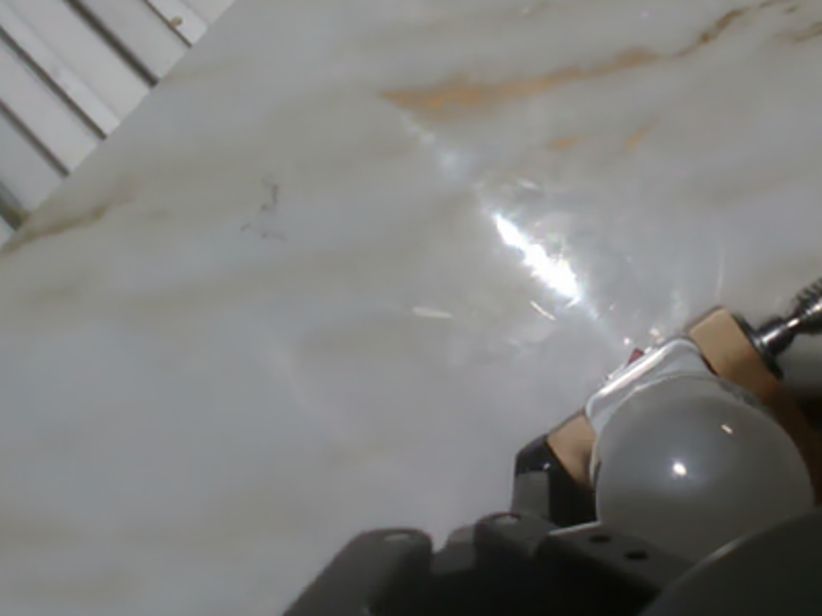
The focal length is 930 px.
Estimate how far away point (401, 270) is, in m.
0.326
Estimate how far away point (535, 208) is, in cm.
32.3
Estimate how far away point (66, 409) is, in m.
0.333
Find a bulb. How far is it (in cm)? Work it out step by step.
Pixel: (701, 477)
Edges: (596, 506), (778, 424)
Size in the image = √((778 - 596)² + (506 - 424)²) = 200 px
Physical size ≈ 4.2 cm
Depth = focal length · physical size / size in the image = 930 · 4.2 / 200 = 19.5 cm
